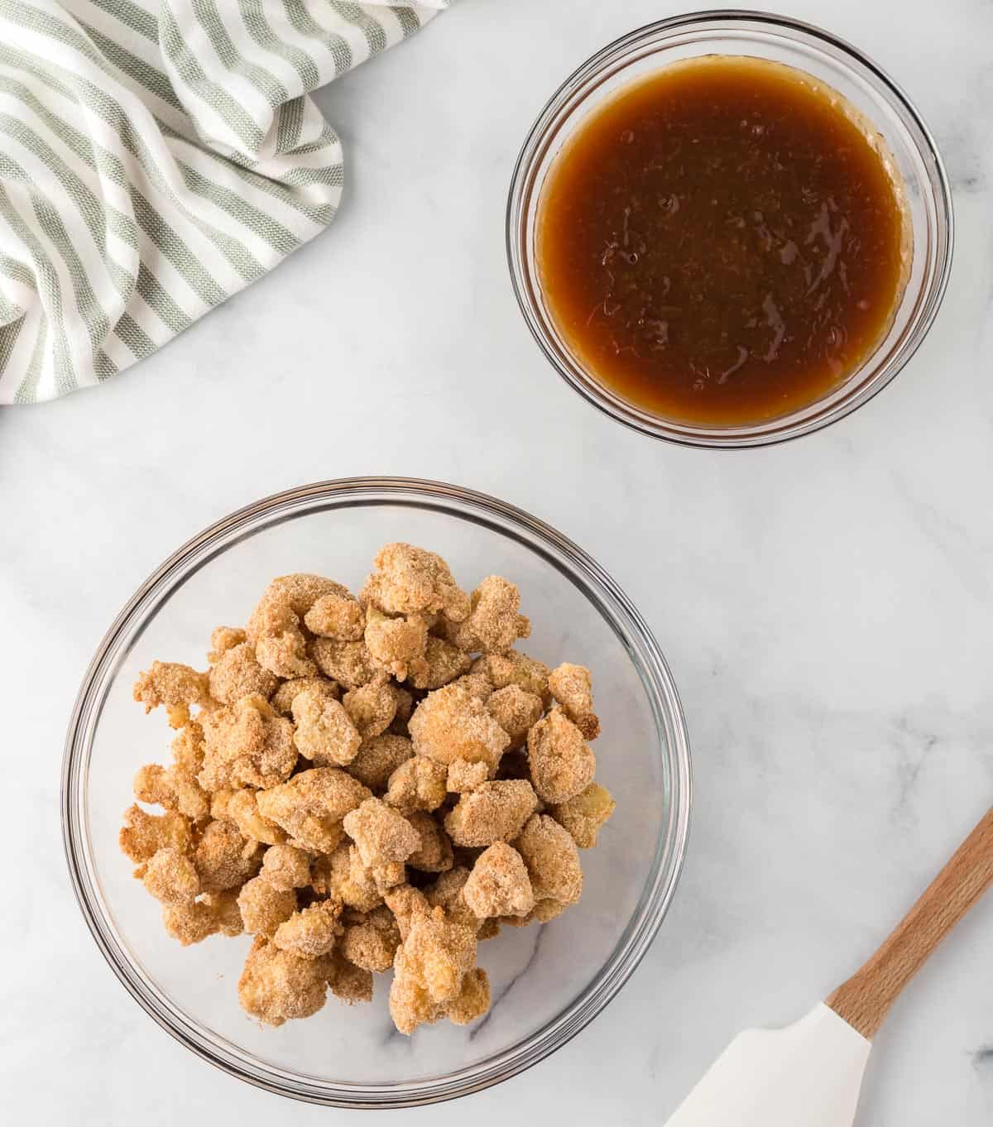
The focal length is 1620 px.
**Question:** Tell me how far it is between the brown sauce at (x=722, y=242) and the bowl rim at (x=643, y=909).
**Answer:** 0.244 meters.

**Question:** Guess how far the bowl rim at (x=643, y=909) is from the lens.
**Answer:** 0.596 meters.

**Question:** From this vantage point, how far off is the spot at (x=40, y=376)?
**Answer:** 0.616 meters.

